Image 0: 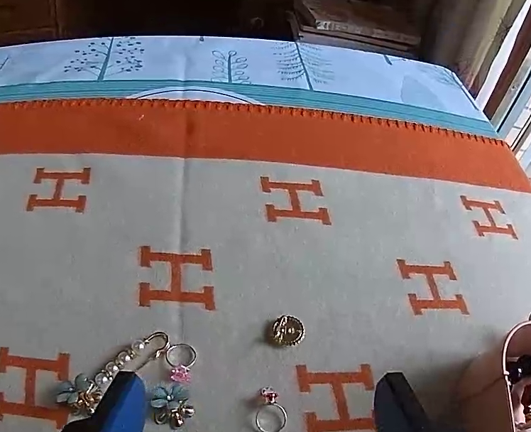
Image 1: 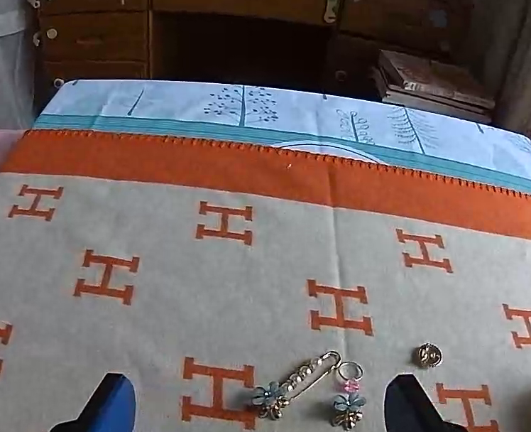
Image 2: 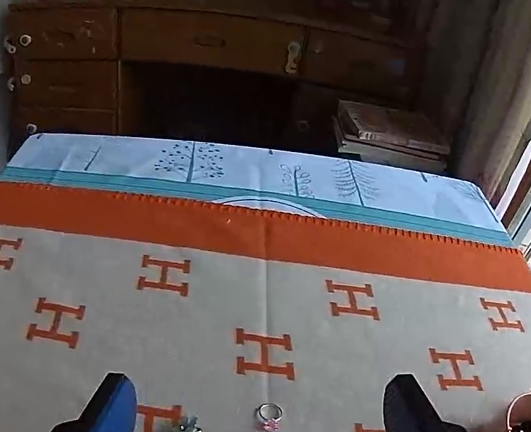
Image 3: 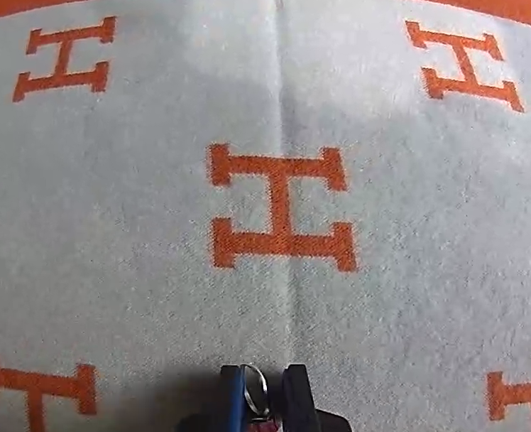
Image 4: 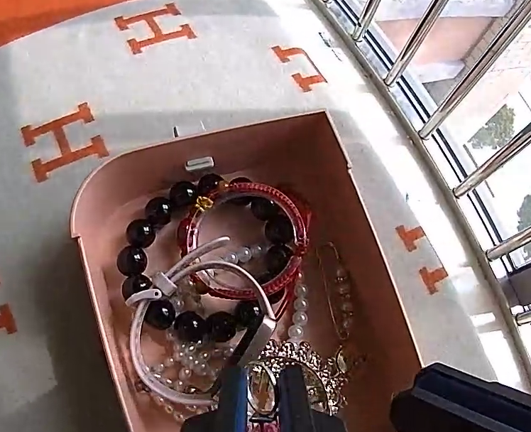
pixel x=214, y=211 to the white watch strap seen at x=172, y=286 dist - 6 cm
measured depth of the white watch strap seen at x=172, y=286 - 18 cm
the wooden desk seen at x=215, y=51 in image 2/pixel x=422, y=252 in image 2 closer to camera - pixel x=422, y=252 in image 2
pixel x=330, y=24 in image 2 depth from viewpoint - 109 cm
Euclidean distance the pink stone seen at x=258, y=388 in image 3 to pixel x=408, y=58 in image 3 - 14 cm
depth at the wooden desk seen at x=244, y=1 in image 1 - 104 cm
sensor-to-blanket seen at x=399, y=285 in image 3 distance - 14 cm
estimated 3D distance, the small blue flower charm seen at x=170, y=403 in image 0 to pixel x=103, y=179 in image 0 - 18 cm
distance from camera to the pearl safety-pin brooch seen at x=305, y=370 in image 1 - 27 cm
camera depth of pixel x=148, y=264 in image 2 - 39 cm
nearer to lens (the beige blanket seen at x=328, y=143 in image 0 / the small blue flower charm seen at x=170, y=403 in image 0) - the small blue flower charm
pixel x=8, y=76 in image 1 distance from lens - 112 cm
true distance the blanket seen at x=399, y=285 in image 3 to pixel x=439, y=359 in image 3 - 3 cm
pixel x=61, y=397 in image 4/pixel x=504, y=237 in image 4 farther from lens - pixel x=504, y=237 in image 4
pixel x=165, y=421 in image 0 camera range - 20 cm
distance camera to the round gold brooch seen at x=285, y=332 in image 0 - 25 cm
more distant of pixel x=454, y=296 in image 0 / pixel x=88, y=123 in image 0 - pixel x=88, y=123 in image 0
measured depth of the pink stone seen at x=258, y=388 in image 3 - 12 cm
